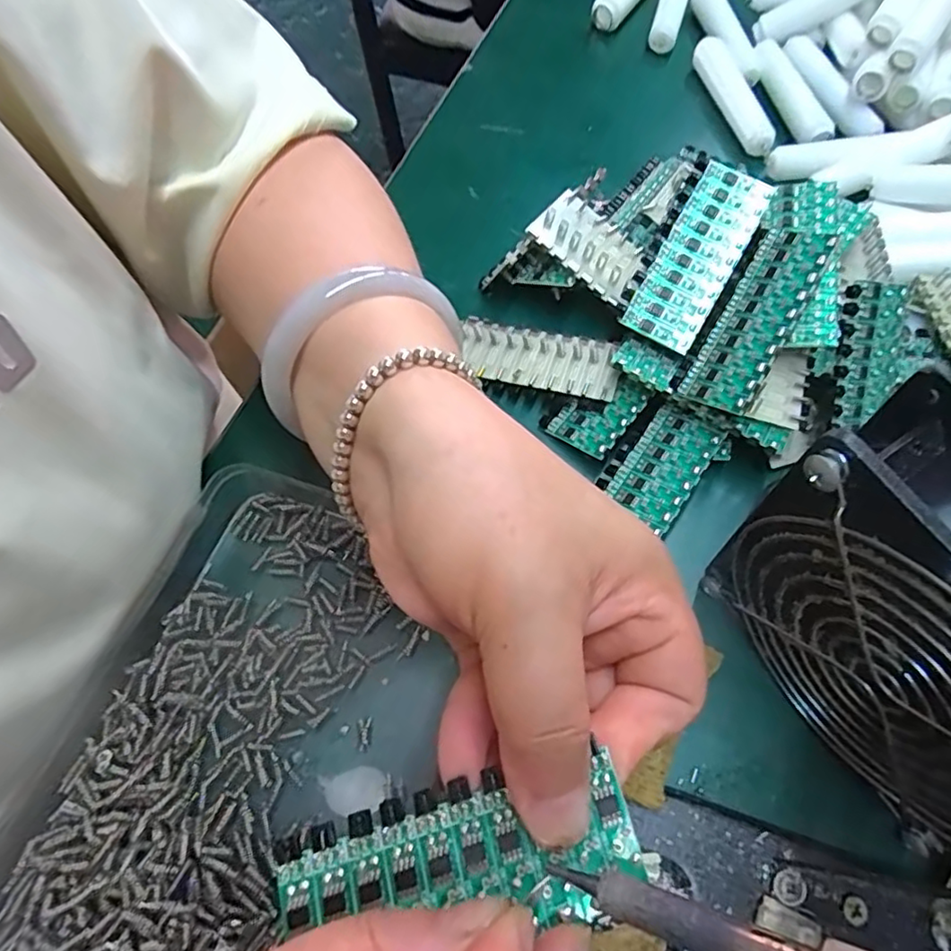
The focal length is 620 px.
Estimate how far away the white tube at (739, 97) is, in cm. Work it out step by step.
Edges: (699, 40), (766, 155)
Physical size ≈ 7.8 cm
Apparent size = √((766 - 699)² + (155 - 40)²) = 133 px
Distance from the camera = focal length · physical size / apparent size = 620 · 7.8 / 133 = 36.4 cm
